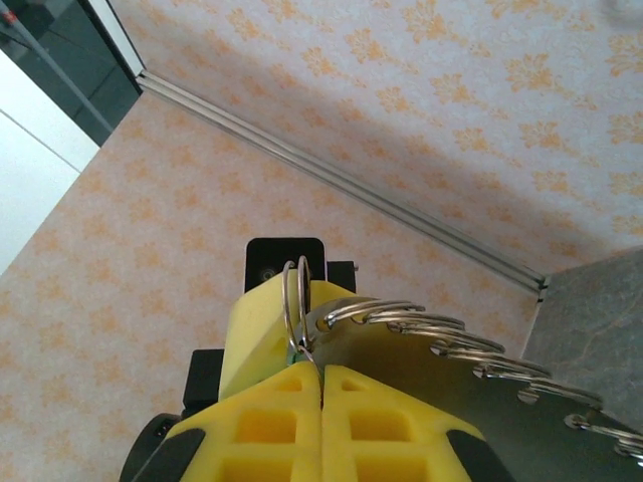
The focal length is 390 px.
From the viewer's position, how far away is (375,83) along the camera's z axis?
0.544 metres

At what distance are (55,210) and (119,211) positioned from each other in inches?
4.93

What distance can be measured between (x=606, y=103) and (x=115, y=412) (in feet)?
2.819

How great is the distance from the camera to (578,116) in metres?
0.427

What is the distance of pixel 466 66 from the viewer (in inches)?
17.47

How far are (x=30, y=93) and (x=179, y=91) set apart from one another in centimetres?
149.9

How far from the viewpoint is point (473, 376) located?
12.0 cm

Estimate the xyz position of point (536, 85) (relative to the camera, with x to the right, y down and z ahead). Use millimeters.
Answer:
(227, -164, 420)

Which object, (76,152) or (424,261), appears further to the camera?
(76,152)

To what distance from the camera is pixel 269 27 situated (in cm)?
54.5

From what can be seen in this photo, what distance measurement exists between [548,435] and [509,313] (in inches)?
29.59

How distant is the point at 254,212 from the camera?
0.815m

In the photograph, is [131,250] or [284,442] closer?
[284,442]

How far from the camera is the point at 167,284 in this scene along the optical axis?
2.509ft

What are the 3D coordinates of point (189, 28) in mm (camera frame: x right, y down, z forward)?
(-225, -345, 642)

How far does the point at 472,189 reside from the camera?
0.653 meters

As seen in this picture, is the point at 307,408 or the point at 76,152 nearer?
the point at 307,408
